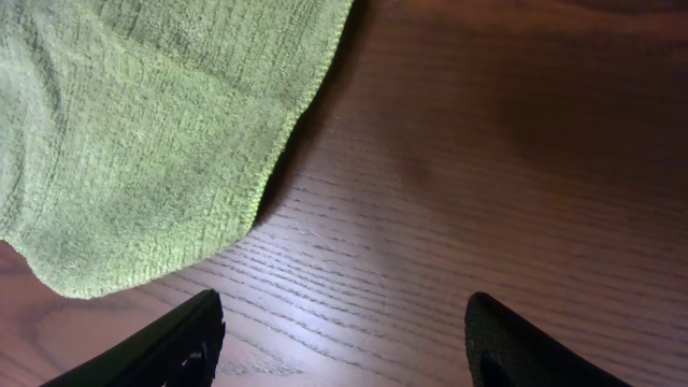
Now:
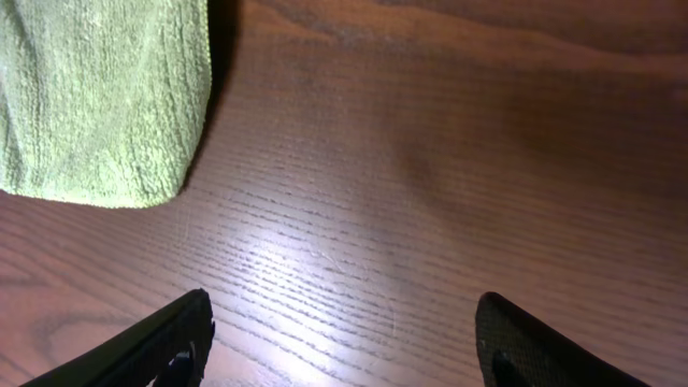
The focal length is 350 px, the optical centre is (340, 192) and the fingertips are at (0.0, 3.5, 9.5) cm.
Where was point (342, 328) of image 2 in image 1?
[333, 306]
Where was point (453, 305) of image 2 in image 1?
[445, 280]
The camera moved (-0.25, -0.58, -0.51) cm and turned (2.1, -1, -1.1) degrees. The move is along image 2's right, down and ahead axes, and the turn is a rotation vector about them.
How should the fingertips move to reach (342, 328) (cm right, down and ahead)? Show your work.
In image 1: (333, 306)
Lens distortion: small
With the camera's turn undone = (333, 306) rotated by (-2.1, 1, 1.1) degrees = (337, 320)
Parallax in y = 320 - 328 = -8 px, too small to triangulate
Depth ~ 18.0 cm
Right of the camera = (x - centre x) * depth / focal length = (342 - 340) * 18.0 / 350 = 0.1 cm
Down from the camera = (y - centre y) * depth / focal length = (328 - 192) * 18.0 / 350 = 7.0 cm
Offset = (right, down, depth) - fingertips = (0.1, 7.0, 18.0) - (0.0, 3.5, 9.5) = (0.1, 3.5, 8.5) cm
Between the fingers? no
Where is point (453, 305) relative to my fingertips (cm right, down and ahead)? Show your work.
In image 1: (445, 280)
Lens distortion: small
With the camera's turn undone = (445, 280) rotated by (-2.1, 1, 1.1) degrees = (451, 296)
Parallax in y = 296 - 305 = -9 px, too small to triangulate
Depth ~ 16.4 cm
Right of the camera = (x - centre x) * depth / focal length = (453 - 340) * 16.4 / 350 = 5.3 cm
Down from the camera = (y - centre y) * depth / focal length = (305 - 192) * 16.4 / 350 = 5.3 cm
Offset = (right, down, depth) - fingertips = (5.3, 5.3, 16.4) - (0.0, 3.5, 9.5) = (5.3, 1.8, 6.9) cm
Between the fingers? no
